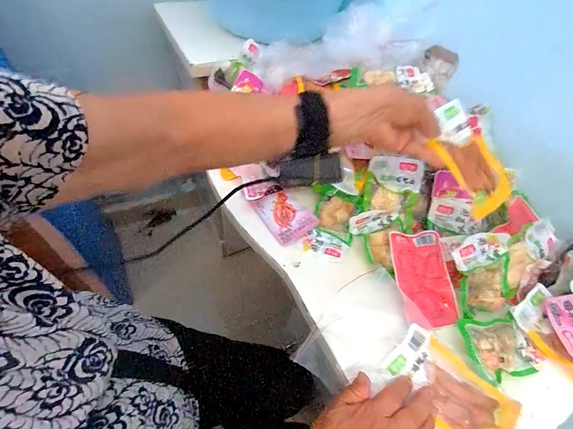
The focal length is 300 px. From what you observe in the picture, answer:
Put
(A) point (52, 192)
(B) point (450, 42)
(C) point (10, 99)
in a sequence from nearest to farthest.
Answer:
1. (C) point (10, 99)
2. (A) point (52, 192)
3. (B) point (450, 42)

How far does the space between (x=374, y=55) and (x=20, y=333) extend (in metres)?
0.772

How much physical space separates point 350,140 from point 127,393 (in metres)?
0.372

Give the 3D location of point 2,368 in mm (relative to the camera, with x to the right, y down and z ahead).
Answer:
(-176, 95, 181)

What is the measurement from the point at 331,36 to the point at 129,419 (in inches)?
30.85

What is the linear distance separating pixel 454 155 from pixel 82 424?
45.2cm

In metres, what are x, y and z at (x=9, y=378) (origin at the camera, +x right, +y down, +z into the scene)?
(-0.173, 0.103, 0.183)

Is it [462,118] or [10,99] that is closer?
[10,99]

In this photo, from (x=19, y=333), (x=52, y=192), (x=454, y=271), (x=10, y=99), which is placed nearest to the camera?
(x=10, y=99)

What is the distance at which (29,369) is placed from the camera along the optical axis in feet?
0.645

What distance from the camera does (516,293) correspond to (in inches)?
16.51

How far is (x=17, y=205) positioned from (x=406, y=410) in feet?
1.317

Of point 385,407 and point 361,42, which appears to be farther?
point 361,42

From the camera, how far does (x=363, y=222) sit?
463 mm

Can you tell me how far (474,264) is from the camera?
1.279 feet

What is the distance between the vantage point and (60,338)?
0.229 metres

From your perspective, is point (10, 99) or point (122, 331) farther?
point (122, 331)

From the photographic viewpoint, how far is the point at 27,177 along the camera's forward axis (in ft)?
0.663

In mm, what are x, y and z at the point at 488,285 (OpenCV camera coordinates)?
(269, 95, 393)

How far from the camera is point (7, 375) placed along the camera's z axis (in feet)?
0.598

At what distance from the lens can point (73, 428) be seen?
0.737 feet

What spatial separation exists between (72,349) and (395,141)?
1.232ft

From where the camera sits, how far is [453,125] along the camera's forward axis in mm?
373
